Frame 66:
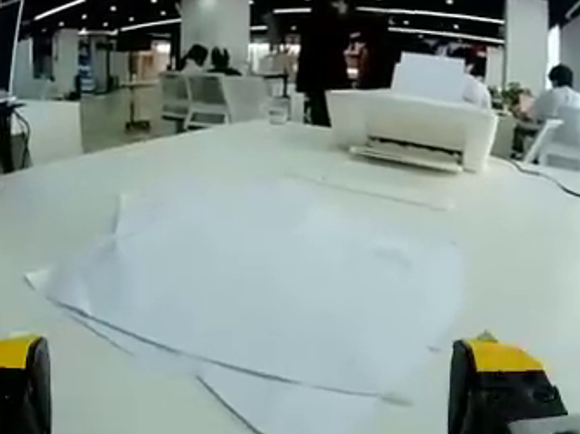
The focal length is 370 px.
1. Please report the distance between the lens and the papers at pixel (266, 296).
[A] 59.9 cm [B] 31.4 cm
B
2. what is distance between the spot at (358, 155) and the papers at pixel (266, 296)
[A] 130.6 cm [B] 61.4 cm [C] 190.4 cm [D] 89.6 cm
B
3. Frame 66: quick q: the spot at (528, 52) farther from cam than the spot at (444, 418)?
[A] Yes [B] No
A
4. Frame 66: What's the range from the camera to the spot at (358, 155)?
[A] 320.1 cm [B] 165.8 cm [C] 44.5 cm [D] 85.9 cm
D
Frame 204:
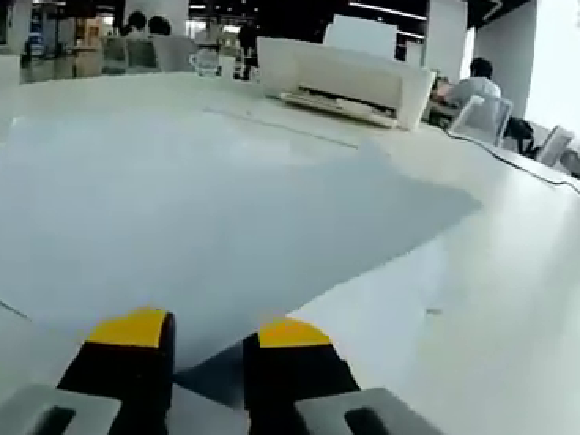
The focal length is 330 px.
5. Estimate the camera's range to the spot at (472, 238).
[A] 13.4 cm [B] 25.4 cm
B
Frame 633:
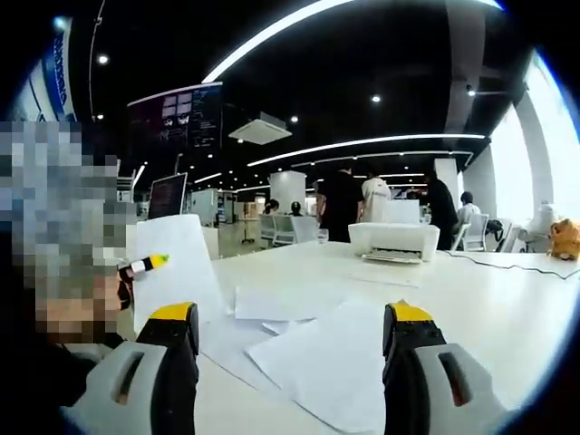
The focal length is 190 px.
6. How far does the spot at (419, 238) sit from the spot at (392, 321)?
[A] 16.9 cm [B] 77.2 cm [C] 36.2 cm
B
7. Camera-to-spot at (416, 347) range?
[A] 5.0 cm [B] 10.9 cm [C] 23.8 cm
A
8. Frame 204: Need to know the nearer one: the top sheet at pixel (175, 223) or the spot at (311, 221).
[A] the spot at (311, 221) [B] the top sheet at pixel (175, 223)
B
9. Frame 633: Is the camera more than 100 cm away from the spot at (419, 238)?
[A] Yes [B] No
B
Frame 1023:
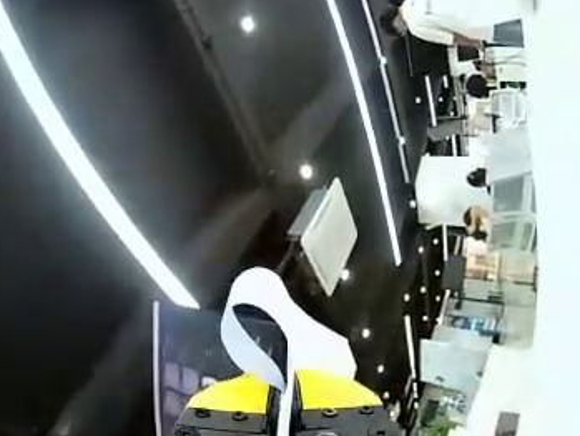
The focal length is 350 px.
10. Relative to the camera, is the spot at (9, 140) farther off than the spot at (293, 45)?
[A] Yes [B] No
B
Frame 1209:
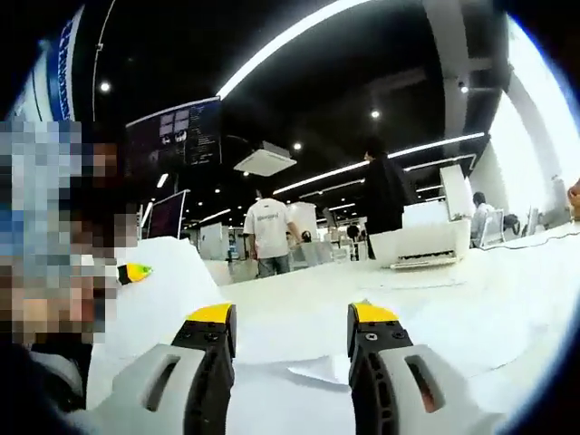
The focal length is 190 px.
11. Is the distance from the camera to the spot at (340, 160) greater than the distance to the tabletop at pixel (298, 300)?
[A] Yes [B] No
A
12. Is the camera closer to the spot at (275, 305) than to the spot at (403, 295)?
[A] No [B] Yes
A
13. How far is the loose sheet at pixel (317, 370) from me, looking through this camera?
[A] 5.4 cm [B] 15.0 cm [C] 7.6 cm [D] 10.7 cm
B
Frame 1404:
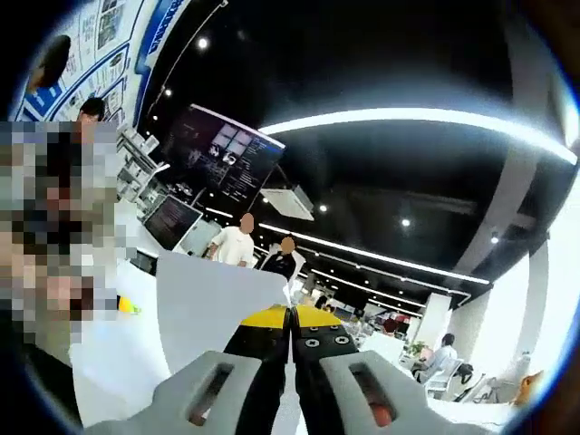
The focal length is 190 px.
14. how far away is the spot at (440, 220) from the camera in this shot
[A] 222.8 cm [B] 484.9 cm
A
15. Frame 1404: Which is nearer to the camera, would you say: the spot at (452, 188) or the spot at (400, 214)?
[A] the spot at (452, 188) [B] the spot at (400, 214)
A
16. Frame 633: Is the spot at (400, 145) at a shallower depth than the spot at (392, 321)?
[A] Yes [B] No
B
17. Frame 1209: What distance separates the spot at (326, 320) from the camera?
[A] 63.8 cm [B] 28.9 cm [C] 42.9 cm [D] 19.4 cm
B
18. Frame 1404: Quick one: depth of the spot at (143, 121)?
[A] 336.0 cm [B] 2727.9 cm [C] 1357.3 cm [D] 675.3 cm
A
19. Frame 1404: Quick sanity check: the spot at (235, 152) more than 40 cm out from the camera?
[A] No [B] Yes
B
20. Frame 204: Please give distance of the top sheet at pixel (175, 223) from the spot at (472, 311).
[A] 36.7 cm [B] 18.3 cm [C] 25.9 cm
B
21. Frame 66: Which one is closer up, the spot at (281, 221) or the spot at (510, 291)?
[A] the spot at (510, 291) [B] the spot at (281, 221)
A
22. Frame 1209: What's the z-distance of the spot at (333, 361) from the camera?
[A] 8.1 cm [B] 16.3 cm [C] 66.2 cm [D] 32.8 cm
B
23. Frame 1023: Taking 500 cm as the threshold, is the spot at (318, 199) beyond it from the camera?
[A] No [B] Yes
A
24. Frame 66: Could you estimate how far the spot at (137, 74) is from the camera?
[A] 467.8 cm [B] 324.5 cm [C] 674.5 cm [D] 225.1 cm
A
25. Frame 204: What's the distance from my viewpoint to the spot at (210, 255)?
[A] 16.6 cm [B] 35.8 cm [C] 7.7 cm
A
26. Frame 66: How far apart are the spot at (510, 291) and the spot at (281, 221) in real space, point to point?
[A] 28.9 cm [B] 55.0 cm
A
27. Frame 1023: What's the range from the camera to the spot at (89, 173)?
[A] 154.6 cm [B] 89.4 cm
A
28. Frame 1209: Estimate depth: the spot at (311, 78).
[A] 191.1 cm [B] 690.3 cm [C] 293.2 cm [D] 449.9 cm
A
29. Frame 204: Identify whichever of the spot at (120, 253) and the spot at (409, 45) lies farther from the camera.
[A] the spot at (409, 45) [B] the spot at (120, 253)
A
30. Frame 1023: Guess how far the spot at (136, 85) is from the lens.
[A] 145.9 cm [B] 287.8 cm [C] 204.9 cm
C
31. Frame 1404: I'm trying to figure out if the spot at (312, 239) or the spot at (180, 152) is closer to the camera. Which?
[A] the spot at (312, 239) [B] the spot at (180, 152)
B
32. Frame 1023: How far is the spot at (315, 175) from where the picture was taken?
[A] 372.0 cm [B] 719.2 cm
A
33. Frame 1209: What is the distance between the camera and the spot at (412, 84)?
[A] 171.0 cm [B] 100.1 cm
A
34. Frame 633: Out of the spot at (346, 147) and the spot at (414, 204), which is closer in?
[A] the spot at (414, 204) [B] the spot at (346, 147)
A
